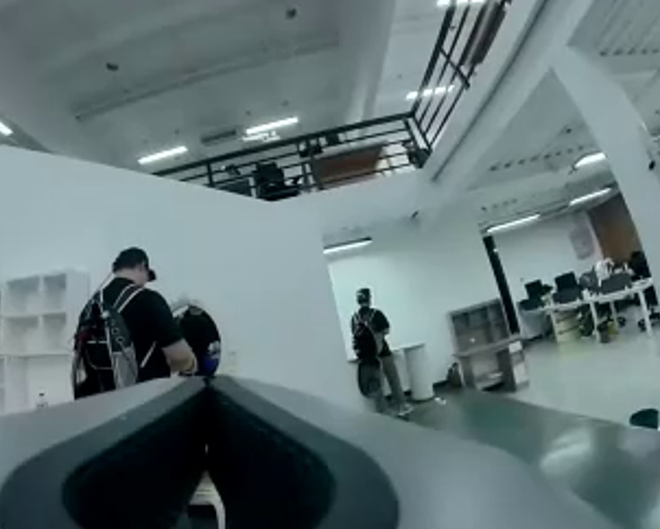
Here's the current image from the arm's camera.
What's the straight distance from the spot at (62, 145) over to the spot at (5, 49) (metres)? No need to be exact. 2.1
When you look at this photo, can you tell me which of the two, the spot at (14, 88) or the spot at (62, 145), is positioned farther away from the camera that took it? spot at (62, 145)
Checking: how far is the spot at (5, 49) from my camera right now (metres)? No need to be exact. 2.8
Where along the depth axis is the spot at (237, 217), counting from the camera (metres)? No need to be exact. 2.3
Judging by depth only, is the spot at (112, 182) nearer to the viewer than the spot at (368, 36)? Yes
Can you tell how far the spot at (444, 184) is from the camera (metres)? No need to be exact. 3.9
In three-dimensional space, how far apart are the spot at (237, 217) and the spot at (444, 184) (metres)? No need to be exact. 2.6
